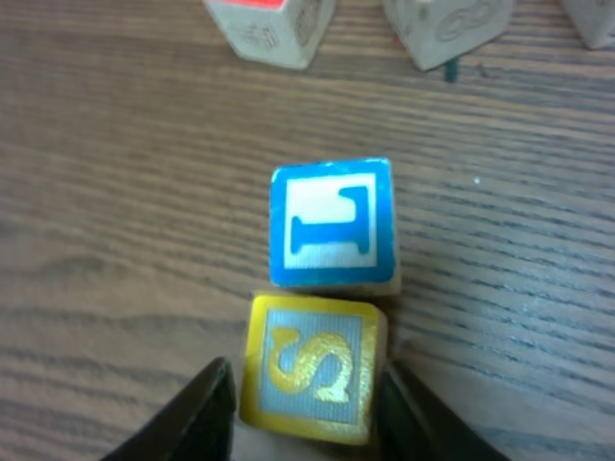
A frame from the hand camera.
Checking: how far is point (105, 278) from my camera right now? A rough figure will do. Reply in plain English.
The distance between the lens and point (105, 278) is 0.15 m.
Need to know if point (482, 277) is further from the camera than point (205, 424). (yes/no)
Yes.
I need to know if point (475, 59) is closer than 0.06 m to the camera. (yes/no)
No.
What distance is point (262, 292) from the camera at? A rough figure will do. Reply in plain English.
Point (262, 292) is at a depth of 0.13 m.
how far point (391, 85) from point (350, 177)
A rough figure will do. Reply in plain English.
The actual distance between point (391, 85) and point (350, 177) is close to 0.06 m.
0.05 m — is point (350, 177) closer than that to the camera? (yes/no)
No.
